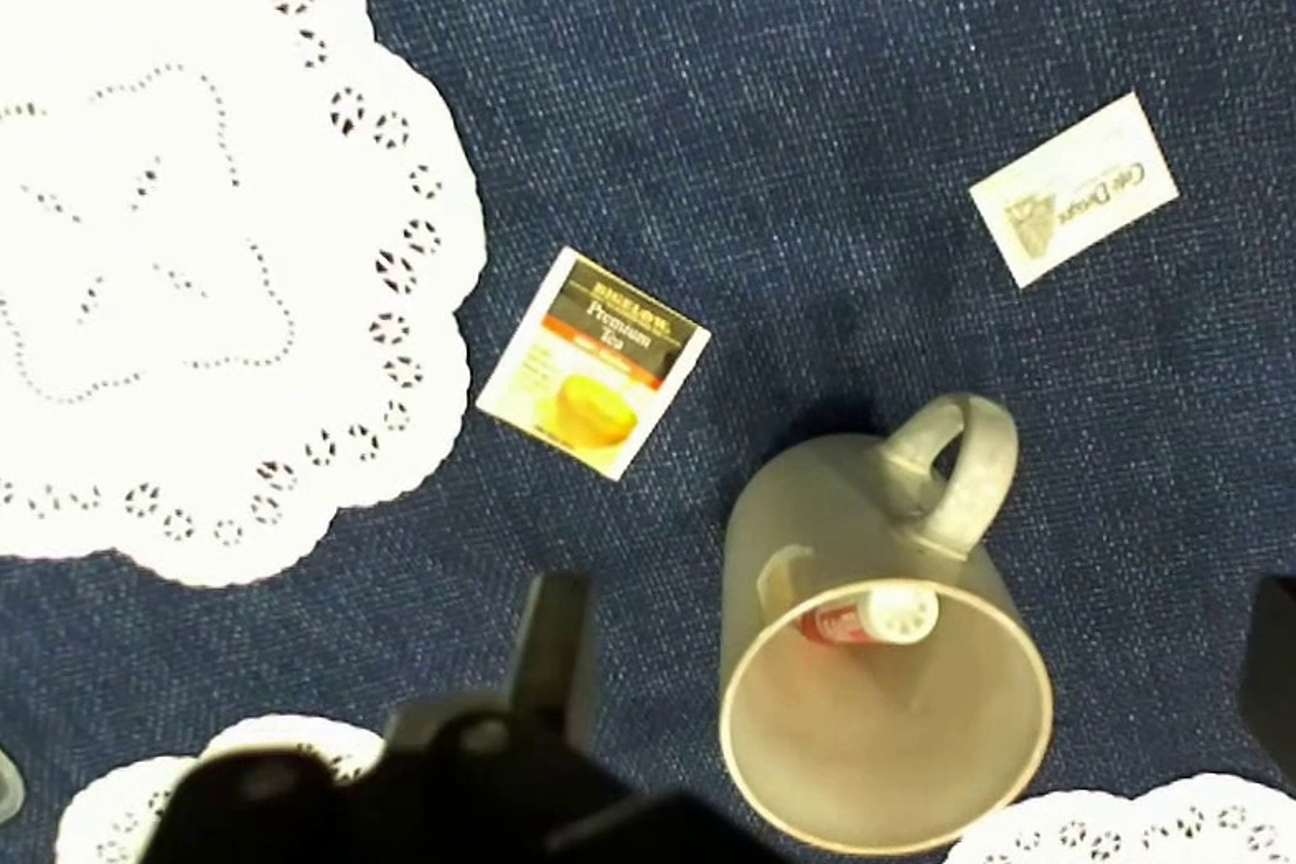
Question: Could the robot's hand less easily wrap fully around the small white card near (1075, 190) than around the white mug near (803, 520)?
[1] no [2] yes
Answer: 1

Question: Would a sticker reading 'bigger of the pair' be misplaced if it went on the small white card near (1075, 190) rather than the white mug near (803, 520)?
[1] yes [2] no
Answer: 1

Question: I want a half-size crop that excludes the small white card near (1075, 190). Which half do I discard, left or right?
[1] right [2] left
Answer: 1

Question: If a laser dot intended for the tea packet near (592, 366) fell on the white mug near (803, 520), would the dot be off to the left or right of where it should be?
[1] left [2] right
Answer: 2

Question: Would nudging the white mug near (803, 520) leftward in the camera's view give it more room from the tea packet near (592, 366)?
[1] no [2] yes
Answer: 1

